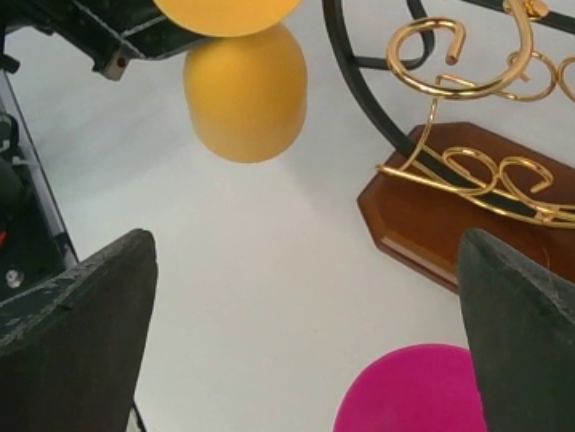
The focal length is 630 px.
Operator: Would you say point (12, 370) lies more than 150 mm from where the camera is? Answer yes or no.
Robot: No.
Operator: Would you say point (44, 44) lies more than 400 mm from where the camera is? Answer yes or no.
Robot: Yes.
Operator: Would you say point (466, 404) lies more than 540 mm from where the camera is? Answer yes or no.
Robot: No.
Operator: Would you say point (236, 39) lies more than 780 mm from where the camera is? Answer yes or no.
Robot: No.
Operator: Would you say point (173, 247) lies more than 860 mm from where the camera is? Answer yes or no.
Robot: No.
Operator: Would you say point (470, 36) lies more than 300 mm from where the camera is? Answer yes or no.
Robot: Yes.
